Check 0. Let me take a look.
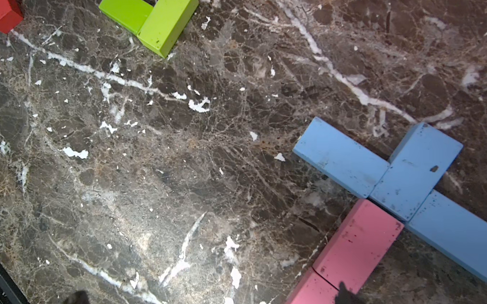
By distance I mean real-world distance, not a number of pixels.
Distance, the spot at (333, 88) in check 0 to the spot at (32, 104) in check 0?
30.7 centimeters
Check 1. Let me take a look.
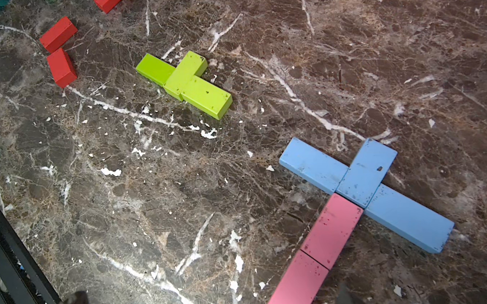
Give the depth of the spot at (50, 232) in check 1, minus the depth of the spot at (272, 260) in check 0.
7.7 centimeters
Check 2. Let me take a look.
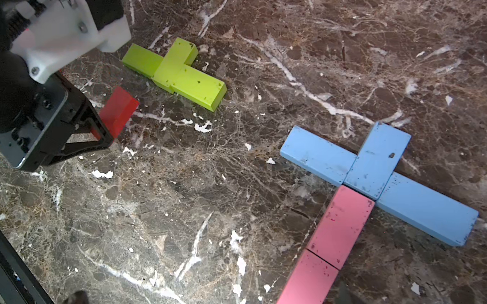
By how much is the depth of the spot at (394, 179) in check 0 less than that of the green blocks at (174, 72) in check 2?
10.2 centimeters
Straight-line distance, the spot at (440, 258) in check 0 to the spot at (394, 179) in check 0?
6.2 centimeters
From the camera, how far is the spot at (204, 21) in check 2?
32.1 centimeters
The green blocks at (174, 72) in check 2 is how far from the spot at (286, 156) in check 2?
16.1 centimeters
